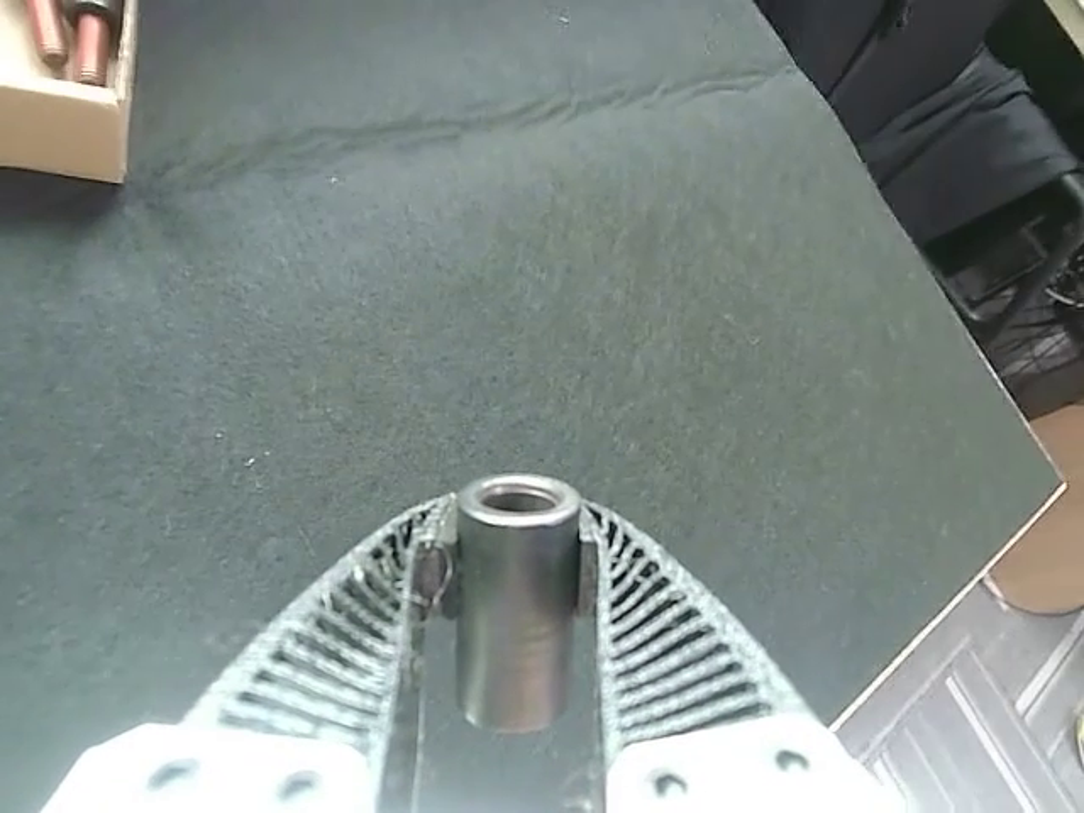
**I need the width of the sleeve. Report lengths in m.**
0.019m

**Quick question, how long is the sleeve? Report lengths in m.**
0.043m

